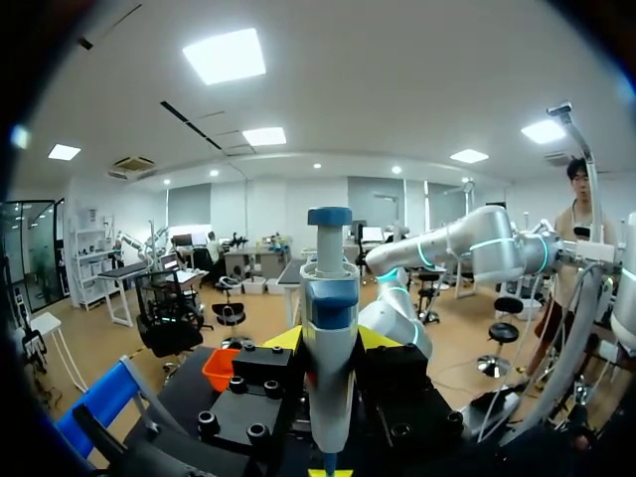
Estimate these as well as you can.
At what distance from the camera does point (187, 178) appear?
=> 13.3 feet
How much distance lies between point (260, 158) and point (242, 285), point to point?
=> 7.8 feet
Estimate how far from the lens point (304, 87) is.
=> 5.4 feet
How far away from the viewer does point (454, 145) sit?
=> 9.3 feet
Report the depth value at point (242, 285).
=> 11.9 feet
